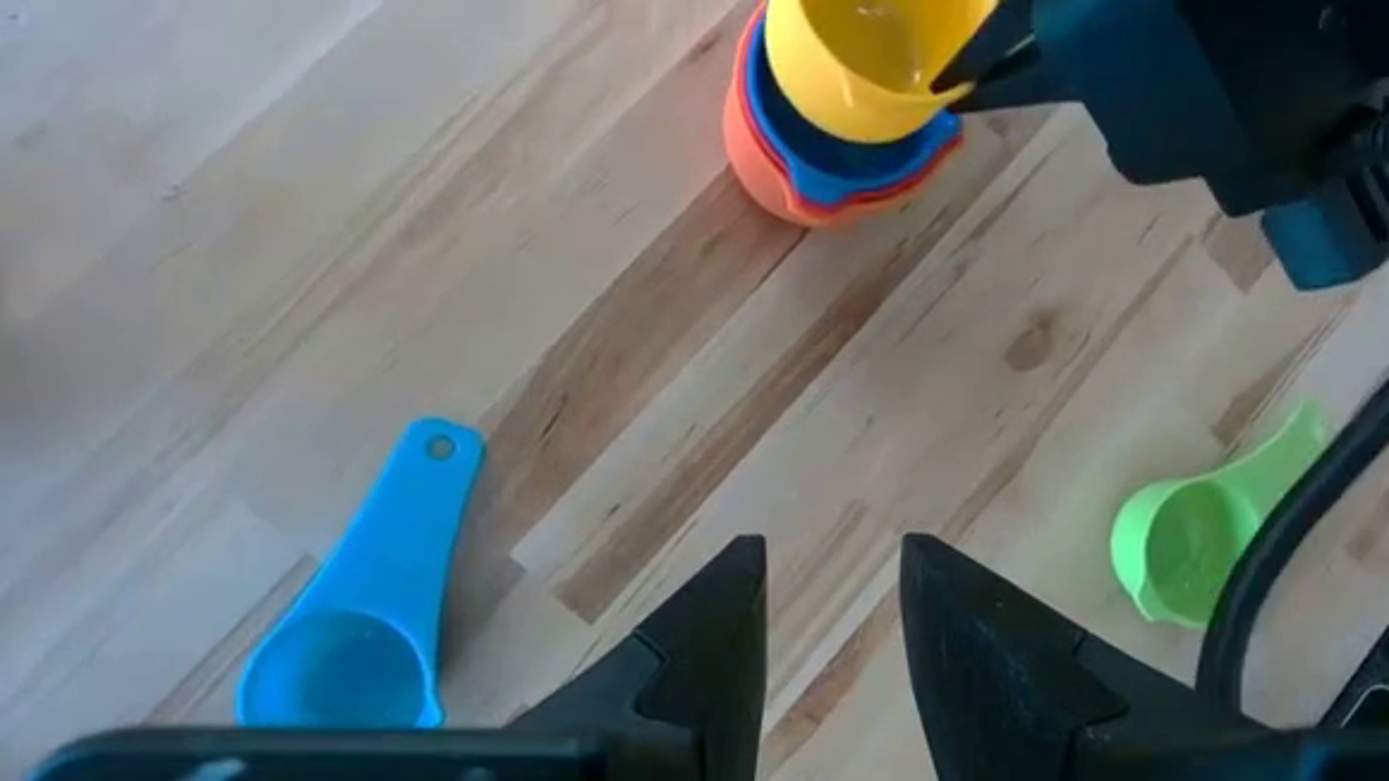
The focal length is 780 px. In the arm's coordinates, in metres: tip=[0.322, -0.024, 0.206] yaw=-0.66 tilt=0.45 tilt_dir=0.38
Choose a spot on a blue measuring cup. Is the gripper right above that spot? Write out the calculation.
Blue measuring cup: pixel (343, 660)
Going straight down, the gripper lands at: (675, 502)
Error right in the image: about -0.125 m
Error up in the image: about -0.058 m
Image right, in the arm's axes = (cos(yaw), sin(yaw)) = (cos(-0.66), sin(-0.66)) = (0.790, -0.613)
Image up, in the arm's axes = (-sin(yaw), cos(yaw)) = (0.613, 0.790)
Move = error right * image right + error up * image up = -0.125 * (0.790, -0.613) + (-0.058) * (0.613, 0.790) = (-0.134, 0.031) m
Goal = tip + move = (0.322, -0.024) + (-0.134, 0.031) = (0.188, 0.007) m
Length of the move = sqrt((-0.134)^2 + 0.031^2) = 0.138 m
Lined up (within 0.02 m)? 0.138 >= 0.02, so no
